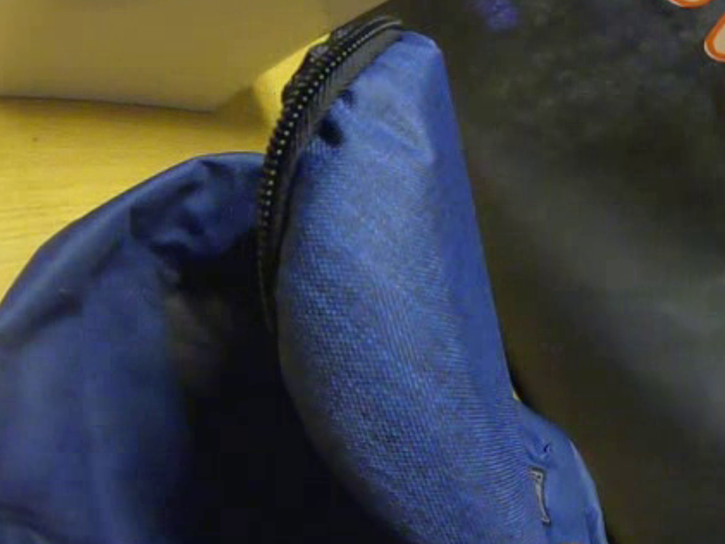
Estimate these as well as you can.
the surface at [581, 341] depth from viewpoint:
20.9 inches
greater camera distance (the surface at [543, 395], the surface at [329, 18]):
the surface at [543, 395]
the surface at [624, 167] observed depth:
18.7 inches
depth reading for the surface at [634, 427]:
20.5 inches
the surface at [388, 482] or the surface at [698, 388] farther away:
the surface at [698, 388]
Euclidean the surface at [329, 18]–the surface at [388, 482]:
11.6 inches
spatial distance the surface at [543, 395] to the surface at [698, 388]:
6.7 inches
